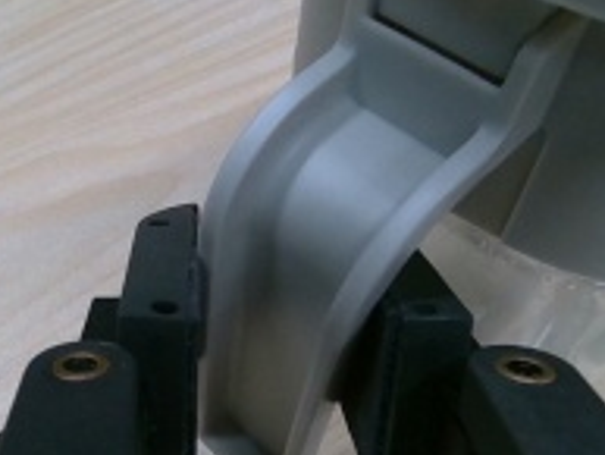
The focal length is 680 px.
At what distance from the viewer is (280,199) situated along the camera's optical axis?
0.074 metres

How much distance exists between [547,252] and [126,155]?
136 millimetres

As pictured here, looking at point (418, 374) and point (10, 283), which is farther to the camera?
point (10, 283)

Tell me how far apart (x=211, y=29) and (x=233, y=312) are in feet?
0.547

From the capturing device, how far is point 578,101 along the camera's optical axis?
70mm

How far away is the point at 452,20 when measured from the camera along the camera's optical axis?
6.9cm

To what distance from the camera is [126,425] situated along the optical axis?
0.206 ft

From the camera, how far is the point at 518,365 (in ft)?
0.261

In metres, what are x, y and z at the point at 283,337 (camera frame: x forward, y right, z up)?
(0.083, -0.002, -0.013)

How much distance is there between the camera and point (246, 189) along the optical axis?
7.2 cm

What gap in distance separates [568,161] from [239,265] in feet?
0.120

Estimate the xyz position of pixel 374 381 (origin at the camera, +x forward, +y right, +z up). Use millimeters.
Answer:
(83, 8, -19)

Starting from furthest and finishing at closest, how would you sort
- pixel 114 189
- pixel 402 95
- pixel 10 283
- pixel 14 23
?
pixel 14 23
pixel 114 189
pixel 10 283
pixel 402 95

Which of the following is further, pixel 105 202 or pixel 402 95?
pixel 105 202

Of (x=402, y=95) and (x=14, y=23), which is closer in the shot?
(x=402, y=95)

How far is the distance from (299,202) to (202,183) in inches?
4.66

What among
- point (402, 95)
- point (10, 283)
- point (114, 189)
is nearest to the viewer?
point (402, 95)

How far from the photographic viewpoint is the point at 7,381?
0.484 feet

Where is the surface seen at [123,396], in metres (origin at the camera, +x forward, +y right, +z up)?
(0.067, -0.018, -0.017)

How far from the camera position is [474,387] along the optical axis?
0.075m

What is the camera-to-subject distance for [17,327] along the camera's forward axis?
0.511 ft
